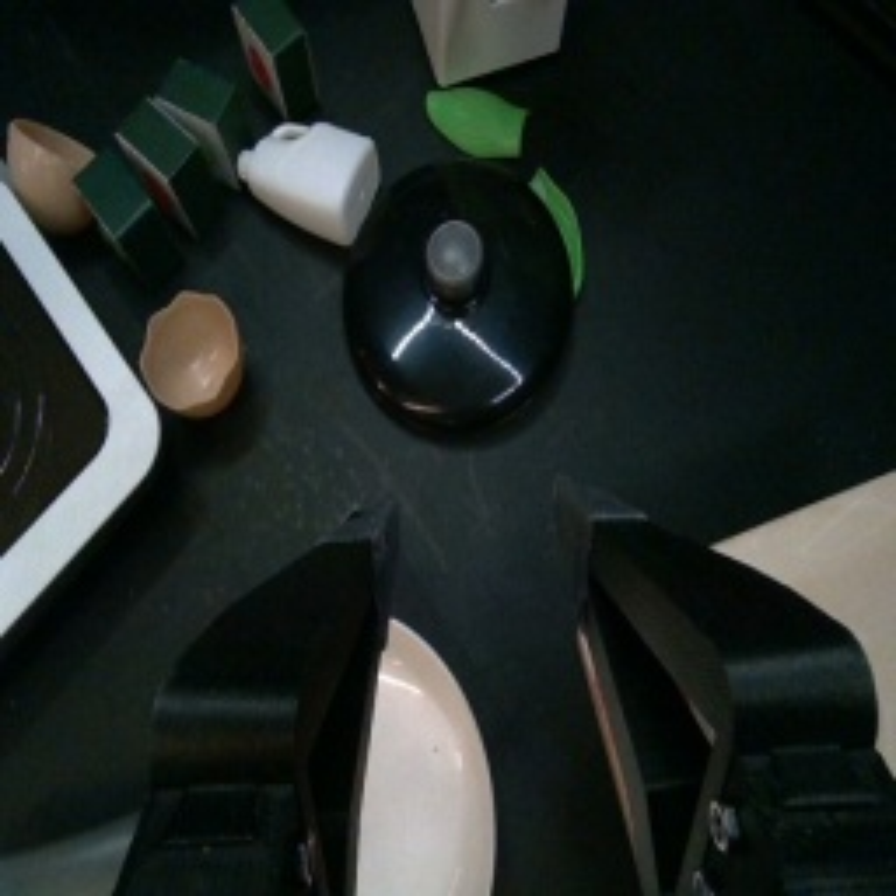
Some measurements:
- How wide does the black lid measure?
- roughly 9.8 cm
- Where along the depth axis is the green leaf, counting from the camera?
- 29.1 cm, roughly.
